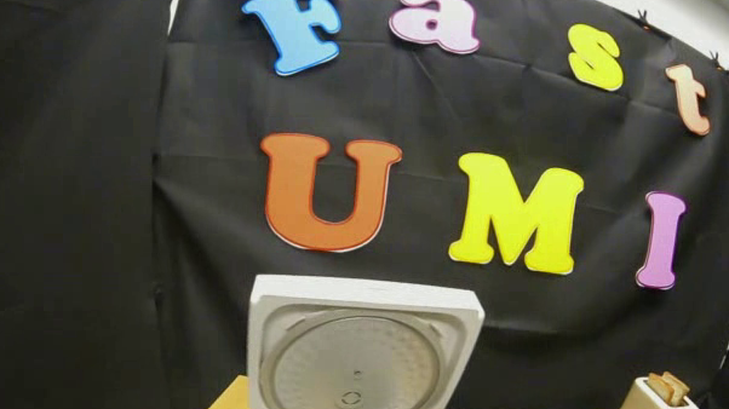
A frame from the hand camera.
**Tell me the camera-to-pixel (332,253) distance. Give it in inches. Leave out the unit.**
33.5

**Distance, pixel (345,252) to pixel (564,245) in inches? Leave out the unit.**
21.0

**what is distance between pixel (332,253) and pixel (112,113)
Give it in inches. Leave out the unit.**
24.1

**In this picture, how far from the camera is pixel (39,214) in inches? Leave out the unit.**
20.7

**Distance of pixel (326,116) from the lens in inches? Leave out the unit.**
34.4

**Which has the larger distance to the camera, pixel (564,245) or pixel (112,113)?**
pixel (564,245)

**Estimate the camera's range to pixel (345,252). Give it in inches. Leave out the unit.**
33.5

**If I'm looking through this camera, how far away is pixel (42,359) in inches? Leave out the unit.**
19.2

